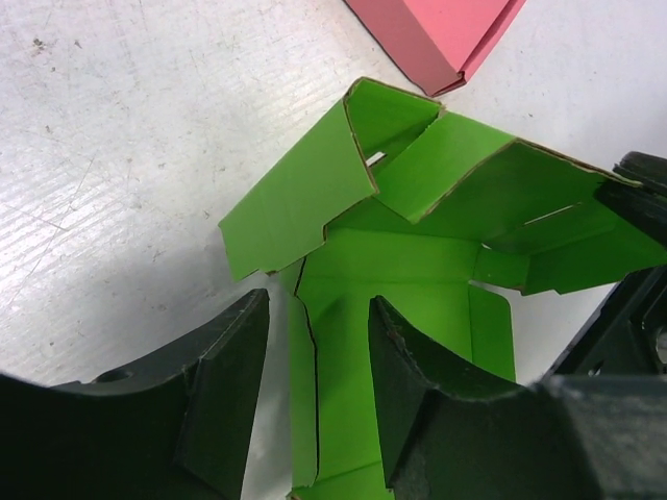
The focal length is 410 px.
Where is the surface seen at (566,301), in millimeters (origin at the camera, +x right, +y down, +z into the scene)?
(161, 32, 278)

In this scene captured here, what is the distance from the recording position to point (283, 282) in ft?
0.579

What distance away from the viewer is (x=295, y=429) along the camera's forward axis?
0.565ft

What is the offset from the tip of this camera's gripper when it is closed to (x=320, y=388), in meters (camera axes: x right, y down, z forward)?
(0.000, 0.039, 0.022)

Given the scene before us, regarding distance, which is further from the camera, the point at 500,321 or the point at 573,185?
the point at 500,321

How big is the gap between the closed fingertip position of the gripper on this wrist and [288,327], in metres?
0.034

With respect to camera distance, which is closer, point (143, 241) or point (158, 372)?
point (158, 372)

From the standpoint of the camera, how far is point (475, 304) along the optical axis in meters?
0.230

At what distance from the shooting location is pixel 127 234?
15.1cm

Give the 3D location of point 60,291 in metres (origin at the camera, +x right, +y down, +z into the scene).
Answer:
(-0.093, 0.013, 0.140)

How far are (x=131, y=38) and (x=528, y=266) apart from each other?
222 mm

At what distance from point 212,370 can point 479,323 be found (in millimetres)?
183

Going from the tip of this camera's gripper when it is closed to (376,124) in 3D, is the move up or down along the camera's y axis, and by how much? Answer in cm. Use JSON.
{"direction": "up", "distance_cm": 5.0}

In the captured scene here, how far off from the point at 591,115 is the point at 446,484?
1.074 ft

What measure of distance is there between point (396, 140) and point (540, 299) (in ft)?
0.665

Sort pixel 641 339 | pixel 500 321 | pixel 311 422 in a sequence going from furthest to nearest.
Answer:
1. pixel 641 339
2. pixel 500 321
3. pixel 311 422

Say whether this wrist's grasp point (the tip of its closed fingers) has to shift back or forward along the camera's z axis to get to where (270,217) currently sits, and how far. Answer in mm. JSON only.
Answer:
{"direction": "back", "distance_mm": 26}

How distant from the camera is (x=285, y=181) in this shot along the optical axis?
114mm

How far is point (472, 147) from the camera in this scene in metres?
0.092

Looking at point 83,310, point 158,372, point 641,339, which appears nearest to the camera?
point 158,372

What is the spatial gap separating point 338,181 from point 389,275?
10.9cm

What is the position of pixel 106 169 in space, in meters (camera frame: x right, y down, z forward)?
(-0.082, -0.031, 0.148)

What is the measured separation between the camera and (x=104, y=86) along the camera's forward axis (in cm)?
14.8

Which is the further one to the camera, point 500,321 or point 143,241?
point 500,321

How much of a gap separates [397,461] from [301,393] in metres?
0.095

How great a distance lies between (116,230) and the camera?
14.9 cm

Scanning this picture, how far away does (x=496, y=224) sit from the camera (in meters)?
0.191
